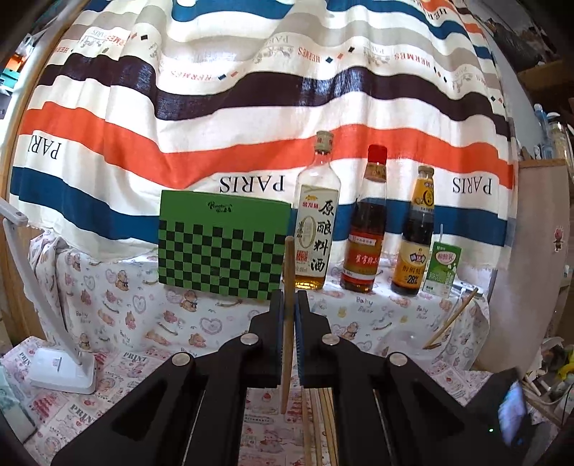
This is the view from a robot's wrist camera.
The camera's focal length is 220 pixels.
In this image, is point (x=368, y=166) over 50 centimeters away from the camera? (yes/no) No.
